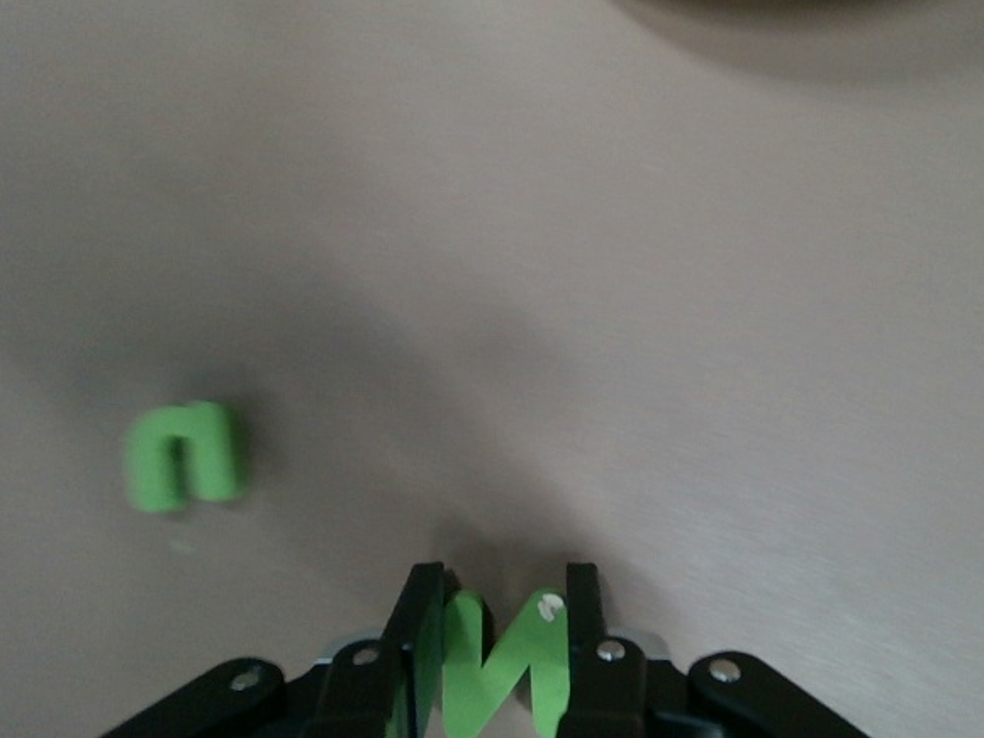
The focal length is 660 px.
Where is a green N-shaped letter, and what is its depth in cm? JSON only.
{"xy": [182, 452], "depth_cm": 16.2}
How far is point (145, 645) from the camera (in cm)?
15.8
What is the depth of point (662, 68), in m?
0.183
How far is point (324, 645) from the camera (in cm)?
15.9
